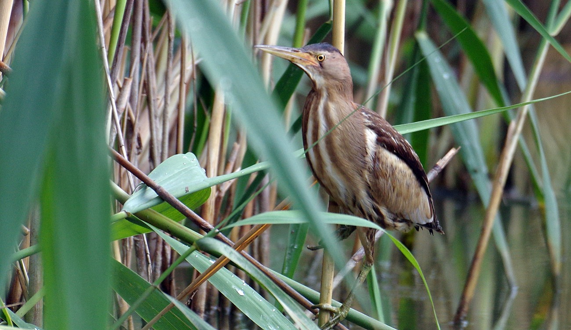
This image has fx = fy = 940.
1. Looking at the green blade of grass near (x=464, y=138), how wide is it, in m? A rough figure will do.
0.03 metres
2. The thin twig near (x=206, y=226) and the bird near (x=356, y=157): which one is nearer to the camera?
The thin twig
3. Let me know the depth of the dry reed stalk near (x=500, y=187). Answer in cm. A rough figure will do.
116 centimetres
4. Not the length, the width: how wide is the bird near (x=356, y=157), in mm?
97 millimetres
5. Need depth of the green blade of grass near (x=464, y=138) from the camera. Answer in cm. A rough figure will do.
121 centimetres
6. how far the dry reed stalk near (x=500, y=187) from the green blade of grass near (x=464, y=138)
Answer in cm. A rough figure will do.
9 centimetres
